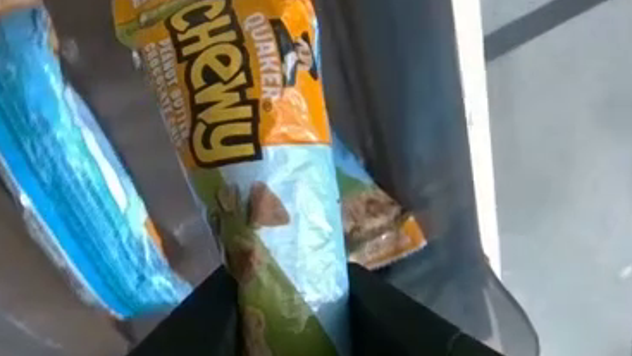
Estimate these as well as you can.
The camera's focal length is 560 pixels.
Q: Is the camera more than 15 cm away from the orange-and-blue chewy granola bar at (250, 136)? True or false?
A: False
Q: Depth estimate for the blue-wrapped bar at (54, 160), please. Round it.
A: 14 cm
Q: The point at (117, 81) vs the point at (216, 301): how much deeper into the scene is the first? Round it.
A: 8 cm
